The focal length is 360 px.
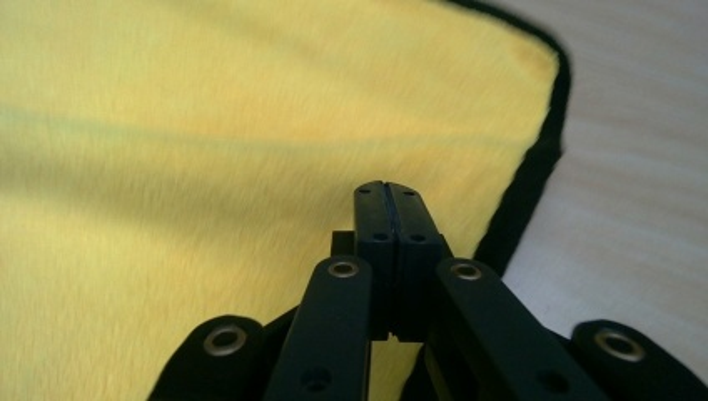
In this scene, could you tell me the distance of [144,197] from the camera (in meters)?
0.134

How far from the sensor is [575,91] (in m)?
0.177

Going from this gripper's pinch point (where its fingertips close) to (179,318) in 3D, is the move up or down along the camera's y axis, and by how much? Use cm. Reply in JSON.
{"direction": "down", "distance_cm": 3.1}

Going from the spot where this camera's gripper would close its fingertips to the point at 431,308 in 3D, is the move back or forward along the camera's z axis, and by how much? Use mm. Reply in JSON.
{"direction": "back", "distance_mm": 34}

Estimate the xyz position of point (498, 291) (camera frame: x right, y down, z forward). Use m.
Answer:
(0.027, 0.017, 0.067)

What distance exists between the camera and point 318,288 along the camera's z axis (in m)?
0.068

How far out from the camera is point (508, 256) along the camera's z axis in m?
0.136

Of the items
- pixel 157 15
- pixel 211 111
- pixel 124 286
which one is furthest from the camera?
pixel 157 15

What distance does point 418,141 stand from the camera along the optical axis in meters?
0.156

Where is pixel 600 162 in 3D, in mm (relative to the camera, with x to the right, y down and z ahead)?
(110, -17, 159)

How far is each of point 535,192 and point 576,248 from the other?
2.6 centimetres

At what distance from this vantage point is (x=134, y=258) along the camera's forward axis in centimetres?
12.7

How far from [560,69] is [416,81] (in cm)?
7.7

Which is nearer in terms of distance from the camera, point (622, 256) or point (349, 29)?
point (622, 256)

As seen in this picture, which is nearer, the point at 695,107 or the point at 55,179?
the point at 55,179

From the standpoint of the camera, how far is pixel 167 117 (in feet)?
0.494

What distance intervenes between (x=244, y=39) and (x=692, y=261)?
0.214 m

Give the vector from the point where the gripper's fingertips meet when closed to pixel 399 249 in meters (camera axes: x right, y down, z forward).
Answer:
(0.001, 0.002, -0.033)

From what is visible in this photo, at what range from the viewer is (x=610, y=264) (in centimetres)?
13.8

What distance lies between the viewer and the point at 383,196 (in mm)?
105

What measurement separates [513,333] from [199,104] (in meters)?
0.148

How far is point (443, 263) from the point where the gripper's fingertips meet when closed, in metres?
0.038

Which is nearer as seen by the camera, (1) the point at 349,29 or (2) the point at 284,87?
(2) the point at 284,87

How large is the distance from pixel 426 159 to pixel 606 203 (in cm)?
7.7

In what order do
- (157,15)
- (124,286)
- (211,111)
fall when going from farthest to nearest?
(157,15) > (211,111) > (124,286)

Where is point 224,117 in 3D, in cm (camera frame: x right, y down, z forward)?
(-5.4, -3.5, 15.3)

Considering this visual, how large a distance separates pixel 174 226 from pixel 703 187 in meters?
0.221
